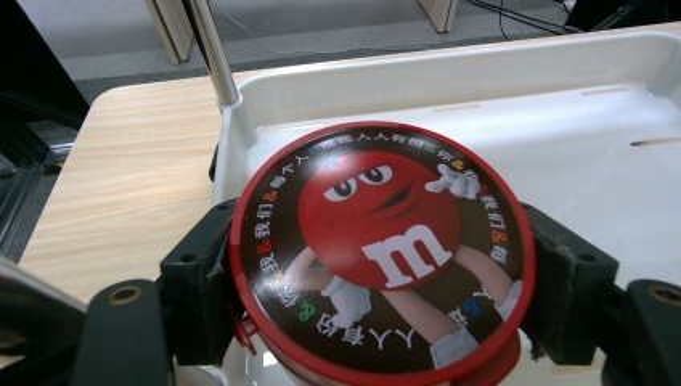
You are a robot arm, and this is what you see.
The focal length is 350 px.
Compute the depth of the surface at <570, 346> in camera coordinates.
7.1cm
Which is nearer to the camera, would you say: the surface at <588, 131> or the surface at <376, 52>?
the surface at <588, 131>
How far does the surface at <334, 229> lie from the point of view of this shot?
7.8cm
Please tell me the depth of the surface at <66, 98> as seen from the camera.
116.2cm
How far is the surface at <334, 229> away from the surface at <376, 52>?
159.3cm
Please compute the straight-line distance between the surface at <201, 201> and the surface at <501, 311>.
23.1cm
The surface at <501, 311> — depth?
6.8cm
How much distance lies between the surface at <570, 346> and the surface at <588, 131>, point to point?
22.0cm
